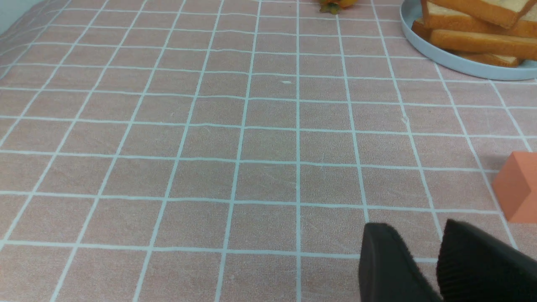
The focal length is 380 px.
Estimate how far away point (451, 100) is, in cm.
36.2
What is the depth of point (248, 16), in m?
0.46
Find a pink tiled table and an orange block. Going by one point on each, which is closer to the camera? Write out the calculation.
Pink tiled table: pixel (234, 139), depth ≈ 32.1 cm
Orange block: pixel (518, 189), depth ≈ 26.0 cm
Comparison: 26.0 < 32.1
Answer: orange block
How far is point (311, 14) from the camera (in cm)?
47.1
